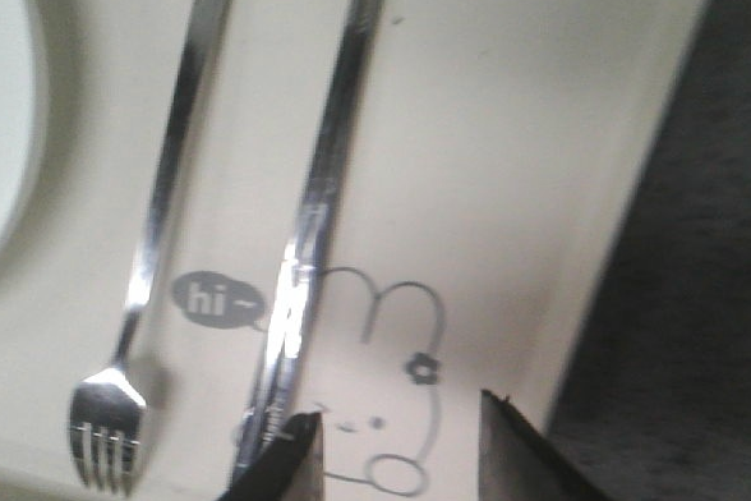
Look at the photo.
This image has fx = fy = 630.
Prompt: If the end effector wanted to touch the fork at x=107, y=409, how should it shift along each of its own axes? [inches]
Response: 3.7 inches left, 1.4 inches down and 3.0 inches forward

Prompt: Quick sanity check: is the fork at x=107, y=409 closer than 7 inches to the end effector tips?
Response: Yes

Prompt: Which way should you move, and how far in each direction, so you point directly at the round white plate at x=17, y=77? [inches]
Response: 4.6 inches left and 2.5 inches up

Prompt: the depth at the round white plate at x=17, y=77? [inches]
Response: 7.5 inches

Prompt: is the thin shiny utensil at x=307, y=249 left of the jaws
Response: Yes

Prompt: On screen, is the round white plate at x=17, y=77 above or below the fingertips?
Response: Above

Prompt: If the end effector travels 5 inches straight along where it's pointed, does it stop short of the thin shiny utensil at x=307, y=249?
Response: No

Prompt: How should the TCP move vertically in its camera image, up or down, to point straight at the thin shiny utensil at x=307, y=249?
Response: Up

